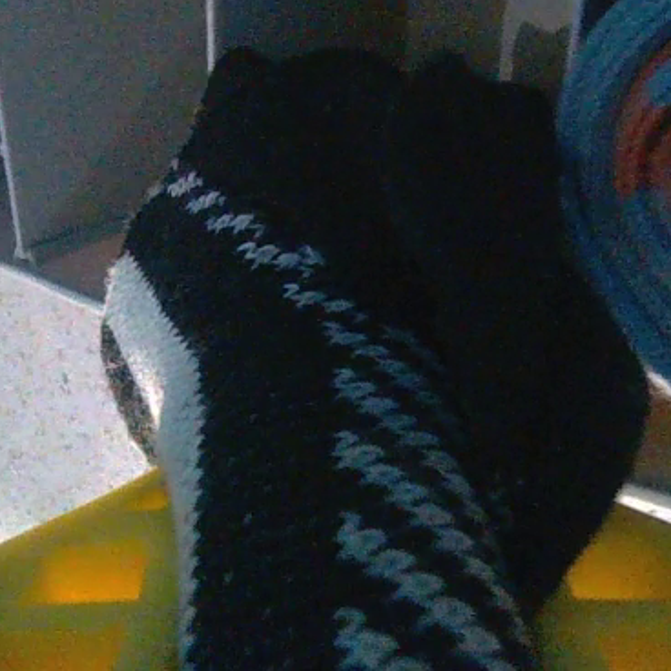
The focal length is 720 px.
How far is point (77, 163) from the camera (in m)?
0.173
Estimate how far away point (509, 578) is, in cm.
6.3
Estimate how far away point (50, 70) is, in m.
0.164
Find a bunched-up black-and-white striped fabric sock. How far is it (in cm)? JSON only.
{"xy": [336, 544], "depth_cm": 5.8}
